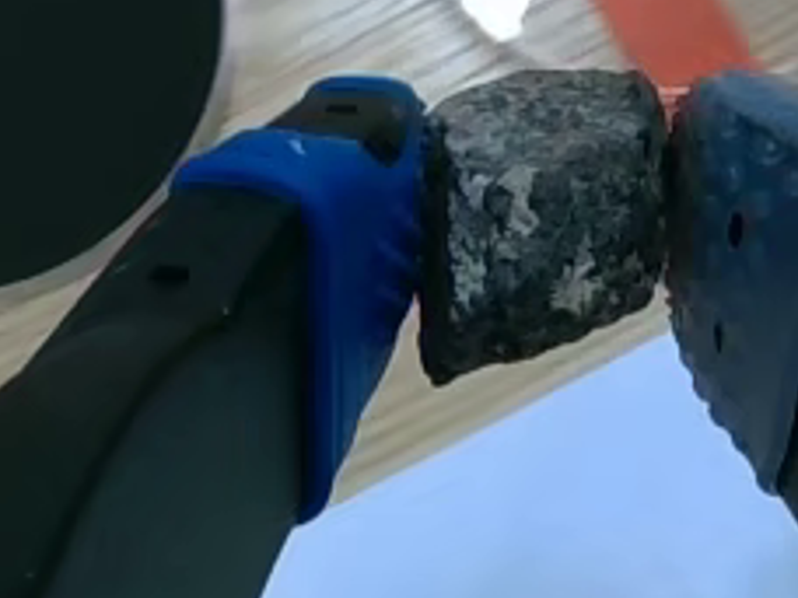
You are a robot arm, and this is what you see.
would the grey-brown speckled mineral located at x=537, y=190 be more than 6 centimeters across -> no
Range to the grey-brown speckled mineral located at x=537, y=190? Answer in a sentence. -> The camera is 14 centimeters from the grey-brown speckled mineral located at x=537, y=190.
